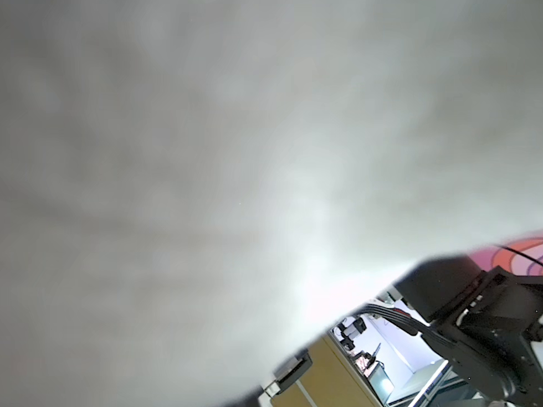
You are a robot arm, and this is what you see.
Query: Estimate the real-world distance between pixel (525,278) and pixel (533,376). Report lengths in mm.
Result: Roughly 54 millimeters in a straight line.
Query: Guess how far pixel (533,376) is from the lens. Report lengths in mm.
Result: The depth is 252 millimeters.
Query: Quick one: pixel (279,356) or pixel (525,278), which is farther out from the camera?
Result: Pixel (525,278) lies farther out.
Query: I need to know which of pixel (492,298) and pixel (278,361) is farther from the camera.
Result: Pixel (492,298) is further.
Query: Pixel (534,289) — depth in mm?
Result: Depth: 256 millimeters.
